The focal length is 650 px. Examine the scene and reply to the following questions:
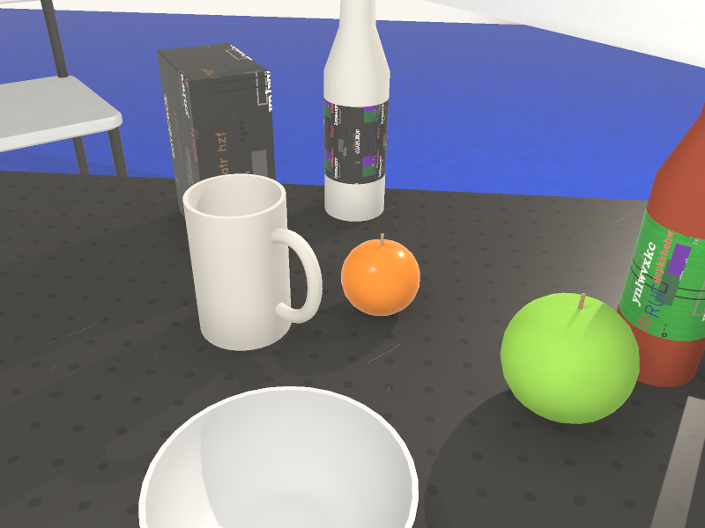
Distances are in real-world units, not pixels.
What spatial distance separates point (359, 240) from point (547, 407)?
26.8 centimetres

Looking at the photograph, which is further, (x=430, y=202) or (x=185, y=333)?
(x=430, y=202)

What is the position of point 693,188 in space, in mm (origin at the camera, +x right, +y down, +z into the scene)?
(196, -43, 375)

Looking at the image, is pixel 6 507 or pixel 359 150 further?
pixel 359 150

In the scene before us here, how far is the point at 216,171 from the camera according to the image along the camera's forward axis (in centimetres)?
53.6

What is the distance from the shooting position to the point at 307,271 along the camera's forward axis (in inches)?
16.75

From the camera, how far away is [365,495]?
34.8cm

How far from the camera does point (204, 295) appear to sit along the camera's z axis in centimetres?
45.3

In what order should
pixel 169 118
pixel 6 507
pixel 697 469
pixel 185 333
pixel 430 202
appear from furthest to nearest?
pixel 430 202, pixel 169 118, pixel 185 333, pixel 697 469, pixel 6 507

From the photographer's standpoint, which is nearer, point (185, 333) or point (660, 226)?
point (660, 226)

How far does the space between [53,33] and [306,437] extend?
66.73 inches

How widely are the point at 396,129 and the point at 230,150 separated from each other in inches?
90.55

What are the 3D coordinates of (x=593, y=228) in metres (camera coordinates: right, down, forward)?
(0.234, -0.035, 0.631)

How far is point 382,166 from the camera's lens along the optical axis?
2.035 ft

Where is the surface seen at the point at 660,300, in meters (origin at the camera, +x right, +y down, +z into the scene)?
(0.195, 0.023, 0.413)

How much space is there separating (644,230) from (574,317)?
83 millimetres

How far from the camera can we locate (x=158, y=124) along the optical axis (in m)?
2.776

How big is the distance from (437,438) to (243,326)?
6.08 inches

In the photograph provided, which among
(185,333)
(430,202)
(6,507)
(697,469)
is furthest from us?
(430,202)

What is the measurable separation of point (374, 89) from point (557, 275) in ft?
0.745

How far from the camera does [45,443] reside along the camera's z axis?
0.392 metres

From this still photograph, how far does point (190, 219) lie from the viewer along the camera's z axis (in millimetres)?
425

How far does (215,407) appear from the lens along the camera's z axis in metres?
0.355
